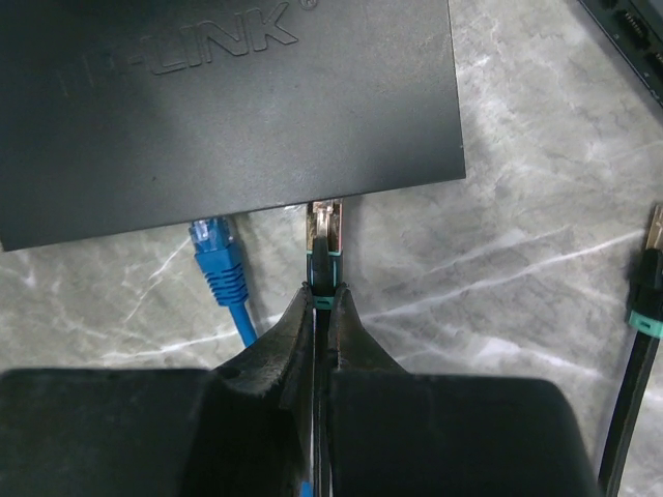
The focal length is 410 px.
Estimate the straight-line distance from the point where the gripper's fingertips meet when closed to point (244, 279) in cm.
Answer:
3.4

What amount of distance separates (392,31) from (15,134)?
0.398 feet

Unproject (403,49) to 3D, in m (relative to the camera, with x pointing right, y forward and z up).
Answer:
(0.017, 0.110, 0.053)

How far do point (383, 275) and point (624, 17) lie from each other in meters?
0.104

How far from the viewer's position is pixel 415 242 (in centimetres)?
14.7

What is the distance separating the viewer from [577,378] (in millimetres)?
153

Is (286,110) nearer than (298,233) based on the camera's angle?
Yes

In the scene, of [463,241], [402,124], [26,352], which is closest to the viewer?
[402,124]

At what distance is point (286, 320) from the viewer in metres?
0.107

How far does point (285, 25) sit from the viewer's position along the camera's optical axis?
0.112 meters

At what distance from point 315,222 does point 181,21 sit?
0.071m

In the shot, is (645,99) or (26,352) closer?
(645,99)

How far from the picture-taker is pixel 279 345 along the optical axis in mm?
90

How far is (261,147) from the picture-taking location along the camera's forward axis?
0.398 ft

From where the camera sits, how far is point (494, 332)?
6.00 inches

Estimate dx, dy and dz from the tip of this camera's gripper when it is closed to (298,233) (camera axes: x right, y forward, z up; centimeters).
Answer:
(-1.0, 0.3, 2.3)

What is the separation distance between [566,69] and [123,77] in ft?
0.443

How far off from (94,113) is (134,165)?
0.019m

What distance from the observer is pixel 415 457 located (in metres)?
0.030

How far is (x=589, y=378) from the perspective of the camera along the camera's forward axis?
0.152 meters

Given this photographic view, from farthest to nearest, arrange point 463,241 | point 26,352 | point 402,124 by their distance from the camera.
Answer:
point 26,352, point 463,241, point 402,124

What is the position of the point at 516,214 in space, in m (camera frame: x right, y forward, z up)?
(0.061, 0.139, 0.011)

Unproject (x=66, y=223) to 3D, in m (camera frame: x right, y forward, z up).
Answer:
(-0.091, 0.134, 0.008)

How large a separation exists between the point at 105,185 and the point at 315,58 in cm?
7.8

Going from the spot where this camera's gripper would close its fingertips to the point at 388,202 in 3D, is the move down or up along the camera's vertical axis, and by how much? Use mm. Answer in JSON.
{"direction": "up", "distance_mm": 34}

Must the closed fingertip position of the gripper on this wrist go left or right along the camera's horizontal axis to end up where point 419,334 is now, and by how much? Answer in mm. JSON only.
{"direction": "right", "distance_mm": 36}

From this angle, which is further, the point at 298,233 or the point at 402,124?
the point at 298,233
